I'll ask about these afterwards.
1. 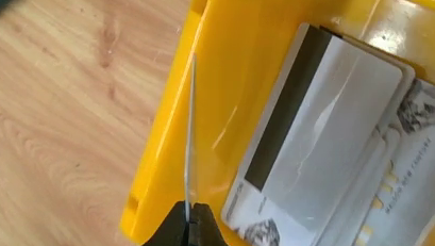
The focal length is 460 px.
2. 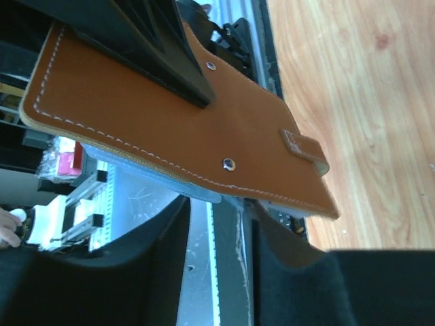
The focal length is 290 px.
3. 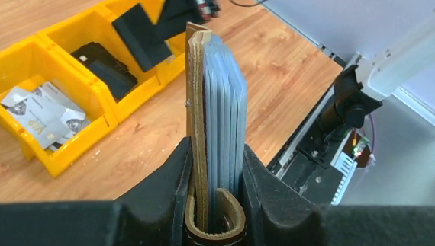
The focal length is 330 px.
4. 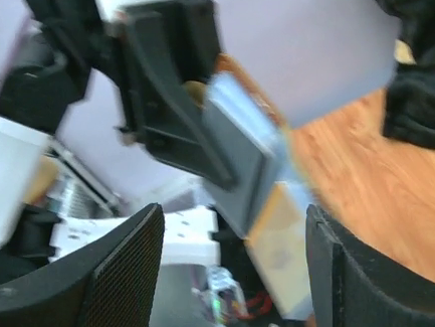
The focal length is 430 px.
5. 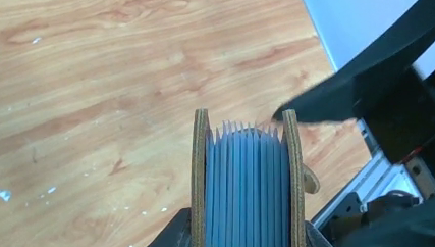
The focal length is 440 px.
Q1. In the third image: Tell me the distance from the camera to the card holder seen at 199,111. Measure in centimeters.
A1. 9.5 centimetres

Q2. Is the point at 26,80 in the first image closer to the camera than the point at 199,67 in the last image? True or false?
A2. true

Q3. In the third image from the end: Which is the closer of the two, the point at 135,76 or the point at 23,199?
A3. the point at 23,199

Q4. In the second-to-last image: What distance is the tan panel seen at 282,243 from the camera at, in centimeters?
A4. 24.1 centimetres

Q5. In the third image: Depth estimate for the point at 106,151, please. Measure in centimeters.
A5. 51.3 centimetres

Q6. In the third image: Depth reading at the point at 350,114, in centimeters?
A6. 57.8 centimetres

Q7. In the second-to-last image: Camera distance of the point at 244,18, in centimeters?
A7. 70.6 centimetres

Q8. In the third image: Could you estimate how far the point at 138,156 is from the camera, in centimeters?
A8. 52.4 centimetres

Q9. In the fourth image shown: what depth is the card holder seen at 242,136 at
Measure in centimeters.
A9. 24.5 centimetres

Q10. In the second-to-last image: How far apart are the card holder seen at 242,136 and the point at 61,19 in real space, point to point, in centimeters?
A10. 18.6 centimetres

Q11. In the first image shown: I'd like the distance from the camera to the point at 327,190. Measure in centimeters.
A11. 21.2 centimetres

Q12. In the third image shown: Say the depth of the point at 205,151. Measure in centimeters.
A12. 10.0 centimetres

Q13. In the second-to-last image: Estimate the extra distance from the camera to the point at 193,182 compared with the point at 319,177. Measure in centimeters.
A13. 13.9 centimetres

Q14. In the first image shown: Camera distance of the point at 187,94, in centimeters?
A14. 17.4 centimetres

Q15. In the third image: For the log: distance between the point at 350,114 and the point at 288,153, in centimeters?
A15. 13.2 centimetres

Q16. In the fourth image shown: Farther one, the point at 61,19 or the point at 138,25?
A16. the point at 61,19

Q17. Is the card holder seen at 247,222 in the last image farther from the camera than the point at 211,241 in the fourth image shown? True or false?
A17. false

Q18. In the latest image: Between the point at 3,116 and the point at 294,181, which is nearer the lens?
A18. the point at 294,181

